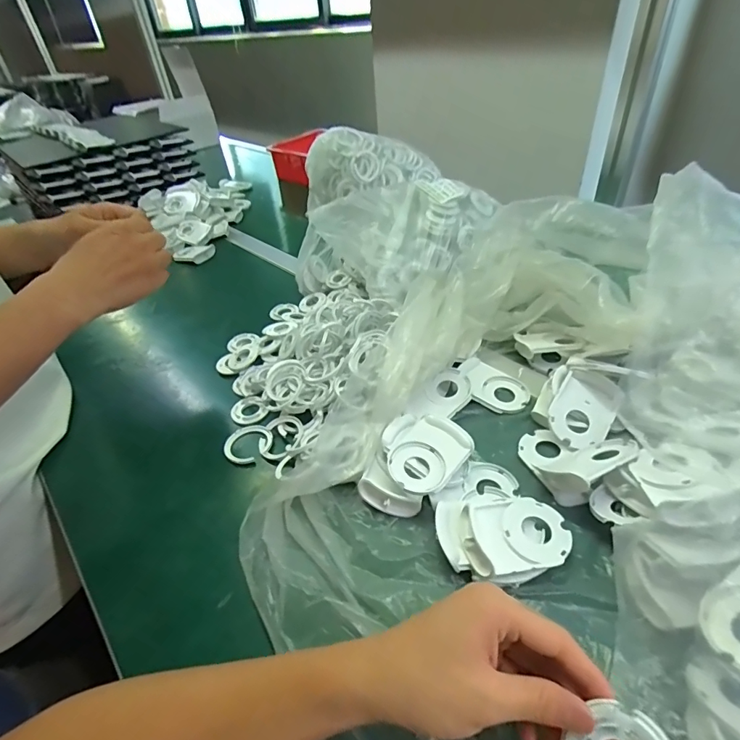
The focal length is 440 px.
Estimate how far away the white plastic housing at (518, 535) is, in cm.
35.3
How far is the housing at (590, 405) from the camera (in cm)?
43.4
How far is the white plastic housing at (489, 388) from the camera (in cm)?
50.8
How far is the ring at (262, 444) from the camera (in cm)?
47.9
